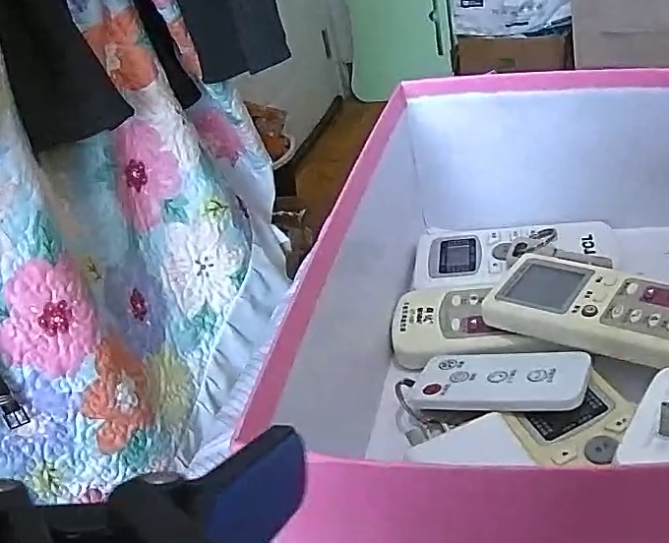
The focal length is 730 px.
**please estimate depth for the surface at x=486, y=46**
2.22 m

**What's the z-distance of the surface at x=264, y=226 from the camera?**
1.35 m

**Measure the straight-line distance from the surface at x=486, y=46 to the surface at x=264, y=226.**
1.23 m

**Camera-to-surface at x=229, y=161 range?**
1.31 m

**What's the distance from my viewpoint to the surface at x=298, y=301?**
0.28 m

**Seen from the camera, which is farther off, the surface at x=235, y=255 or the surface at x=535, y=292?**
the surface at x=235, y=255

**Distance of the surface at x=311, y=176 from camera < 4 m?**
yes

